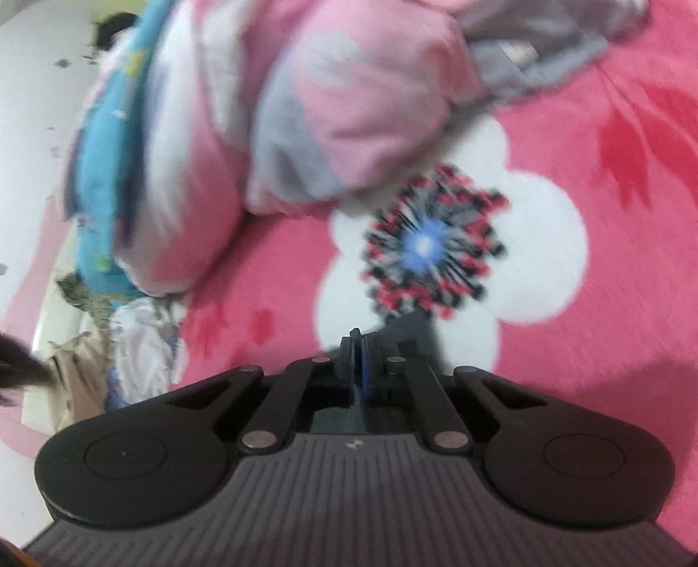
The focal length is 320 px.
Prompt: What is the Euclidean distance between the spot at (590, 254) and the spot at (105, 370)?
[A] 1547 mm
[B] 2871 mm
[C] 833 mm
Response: C

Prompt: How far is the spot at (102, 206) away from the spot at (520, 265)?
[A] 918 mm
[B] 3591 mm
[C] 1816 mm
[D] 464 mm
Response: D

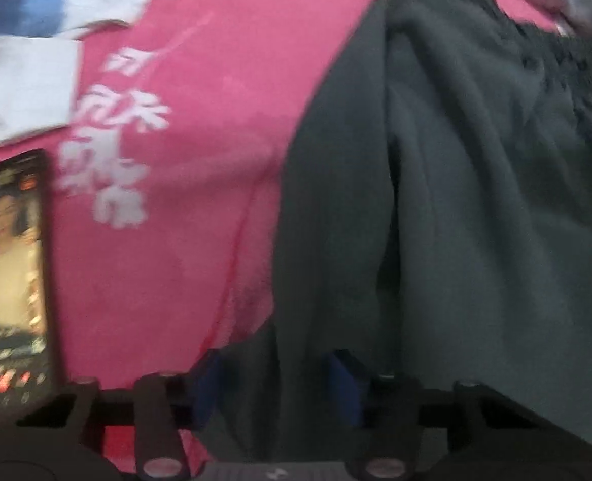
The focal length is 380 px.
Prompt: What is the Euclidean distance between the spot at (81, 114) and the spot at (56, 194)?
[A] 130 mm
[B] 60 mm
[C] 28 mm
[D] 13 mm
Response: B

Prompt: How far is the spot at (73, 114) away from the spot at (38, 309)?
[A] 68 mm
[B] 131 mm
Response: B

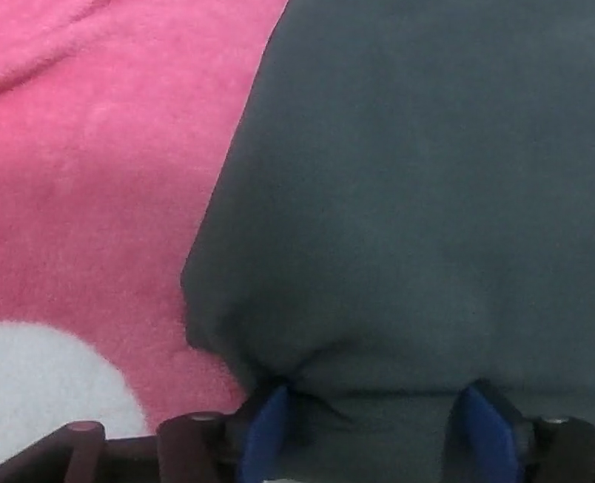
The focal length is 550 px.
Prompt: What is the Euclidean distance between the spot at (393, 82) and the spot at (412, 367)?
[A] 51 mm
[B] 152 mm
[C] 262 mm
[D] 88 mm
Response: D

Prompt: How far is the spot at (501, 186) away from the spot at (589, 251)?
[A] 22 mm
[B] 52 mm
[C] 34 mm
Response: C

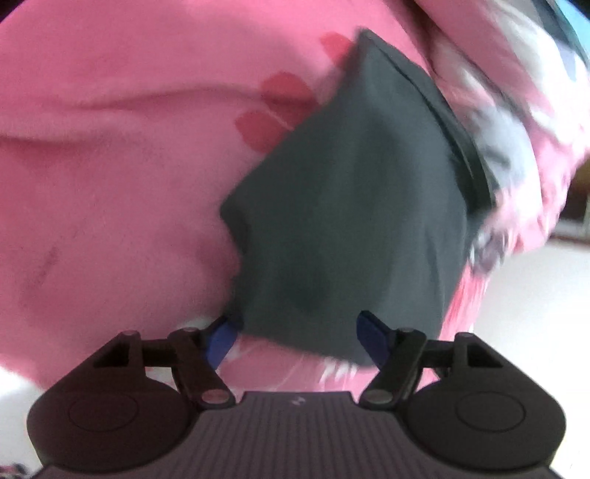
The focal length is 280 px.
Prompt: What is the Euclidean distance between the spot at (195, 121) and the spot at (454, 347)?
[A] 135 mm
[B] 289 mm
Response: A

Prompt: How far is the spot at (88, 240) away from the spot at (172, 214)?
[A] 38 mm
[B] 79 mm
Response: A

